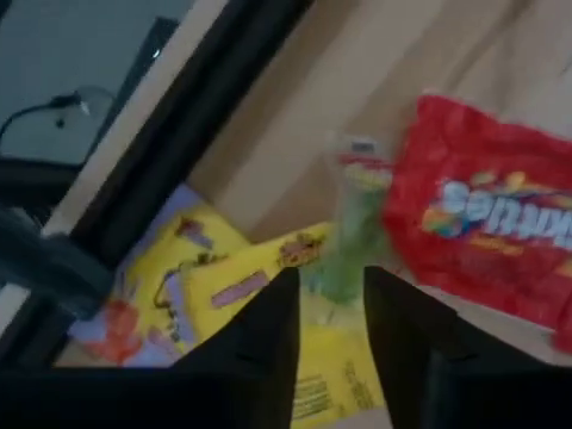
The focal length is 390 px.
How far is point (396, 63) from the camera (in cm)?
14.9
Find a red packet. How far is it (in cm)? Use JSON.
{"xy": [507, 192], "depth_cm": 13.8}
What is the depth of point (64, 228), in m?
0.154
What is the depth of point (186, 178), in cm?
16.4
